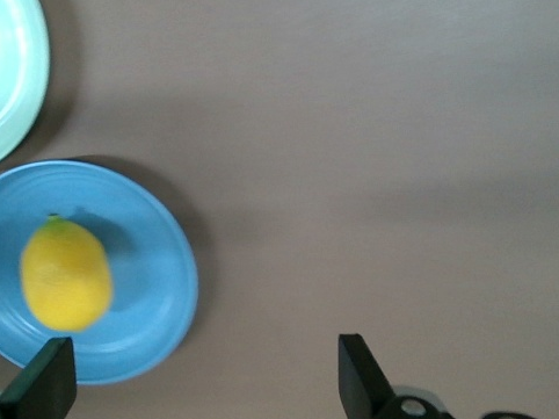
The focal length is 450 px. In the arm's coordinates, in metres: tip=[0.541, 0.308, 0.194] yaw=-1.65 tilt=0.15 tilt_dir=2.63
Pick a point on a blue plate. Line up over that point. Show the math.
Blue plate: pixel (147, 281)
Where the gripper would land: (237, 191)
Offset right in the image ≈ -0.071 m
Offset up in the image ≈ -0.073 m
Image right, in the arm's axes = (cos(yaw), sin(yaw)) = (cos(-1.65), sin(-1.65)) = (-0.079, -0.997)
Image up, in the arm's axes = (-sin(yaw), cos(yaw)) = (0.997, -0.079)
Move = offset right × image right + offset up × image up = -0.071 × (-0.079, -0.997) + (-0.073) × (0.997, -0.079) = (-0.067, 0.077) m
Target = tip + move = (0.541, 0.308) + (-0.067, 0.077) = (0.474, 0.385) m
Distance to move = √((-0.067)² + 0.077²) = 0.102 m
Already lined up (within 0.02 m)? 0.102 ≥ 0.02, so no
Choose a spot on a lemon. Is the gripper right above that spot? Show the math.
Lemon: pixel (67, 273)
Where the gripper would land: (237, 191)
Offset right in the image ≈ -0.117 m
Offset up in the image ≈ -0.044 m
Image right, in the arm's axes = (cos(yaw), sin(yaw)) = (cos(-1.65), sin(-1.65)) = (-0.079, -0.997)
Image up, in the arm's axes = (-sin(yaw), cos(yaw)) = (0.997, -0.079)
Move = offset right × image right + offset up × image up = -0.117 × (-0.079, -0.997) + (-0.044) × (0.997, -0.079) = (-0.035, 0.120) m
Target = tip + move = (0.541, 0.308) + (-0.035, 0.120) = (0.506, 0.428) m
Distance to move = √((-0.035)² + 0.120²) = 0.125 m
Lined up (within 0.02 m)? 0.125 ≥ 0.02, so no
